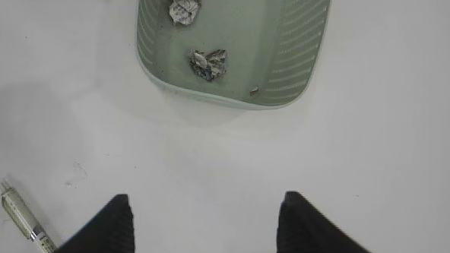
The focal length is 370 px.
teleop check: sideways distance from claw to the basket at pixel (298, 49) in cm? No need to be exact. 9 cm to the right.
